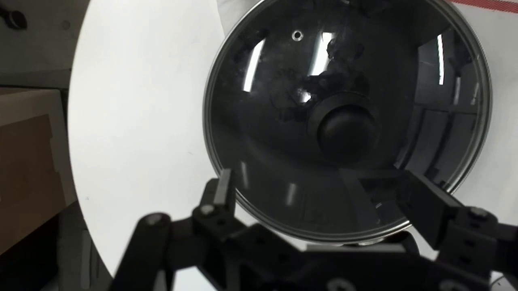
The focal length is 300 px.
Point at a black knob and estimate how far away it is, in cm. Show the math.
Position in the image: (348, 128)
Opposite edges: (323, 154), (370, 115)
Apparent size = √((370 − 323)² + (154 − 115)²) = 61 px
Real size ≈ 4.3 cm
Depth = focal length × real size ÷ apparent size = 300 × 4.3 ÷ 61 = 21.1 cm
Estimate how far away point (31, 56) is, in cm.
123.7
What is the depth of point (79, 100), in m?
0.422
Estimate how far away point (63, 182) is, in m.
0.707
